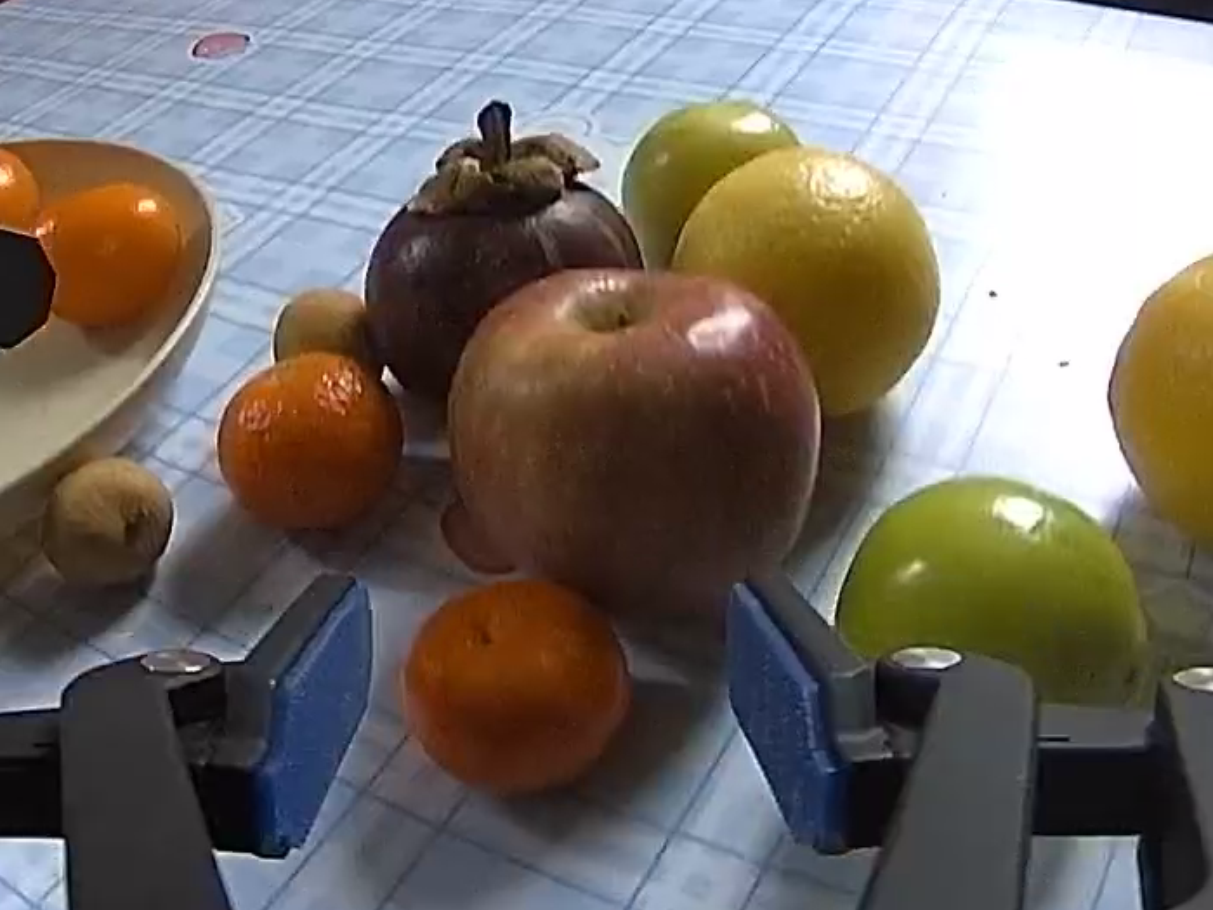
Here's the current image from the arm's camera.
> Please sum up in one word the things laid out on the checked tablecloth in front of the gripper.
Fruit
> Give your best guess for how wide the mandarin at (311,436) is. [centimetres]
The real width of the mandarin at (311,436) is roughly 3.8 cm.
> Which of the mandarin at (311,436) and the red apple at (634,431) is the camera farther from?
Between the mandarin at (311,436) and the red apple at (634,431), the greater distance from the camera belongs to the mandarin.
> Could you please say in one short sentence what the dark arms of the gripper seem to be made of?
They seem to be made of plastic.
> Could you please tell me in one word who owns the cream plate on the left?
Unknown
